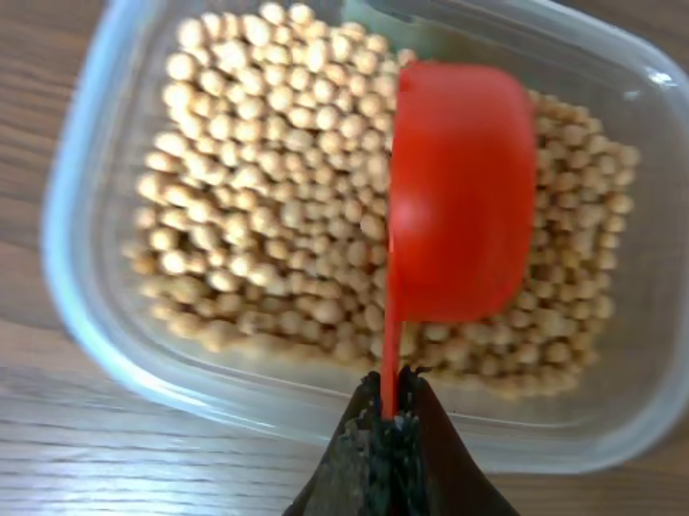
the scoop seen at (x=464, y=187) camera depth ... 0.087 m
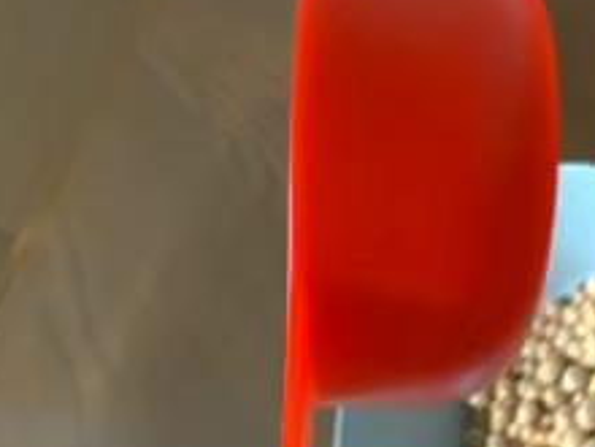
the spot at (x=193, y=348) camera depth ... 0.544 m
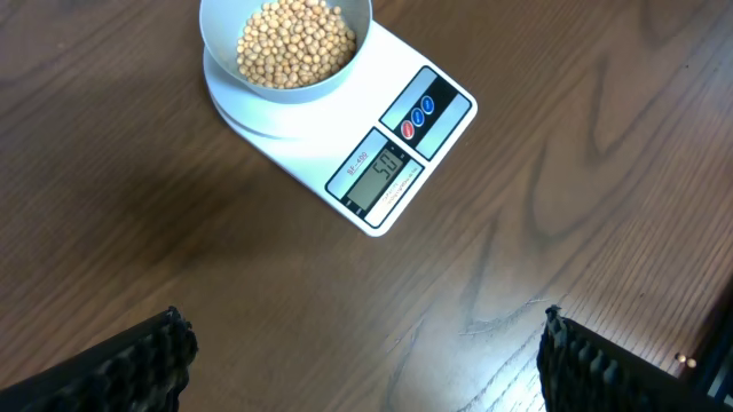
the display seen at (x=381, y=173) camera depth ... 0.307 m
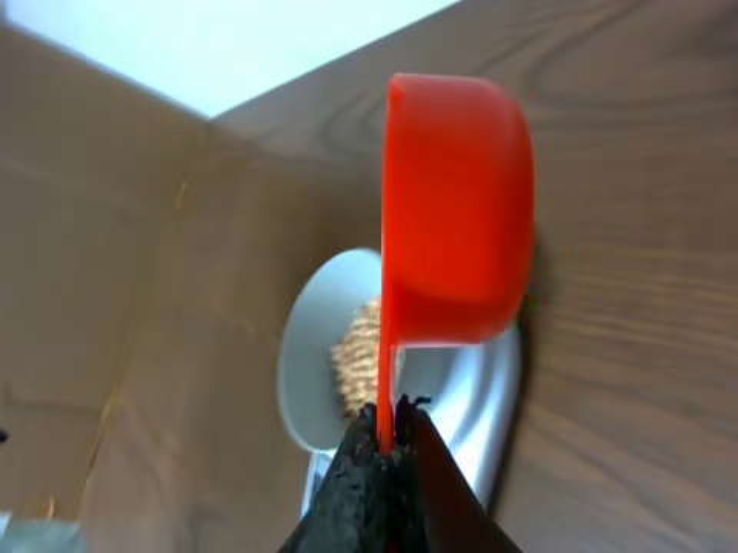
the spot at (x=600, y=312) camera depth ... 0.263 m
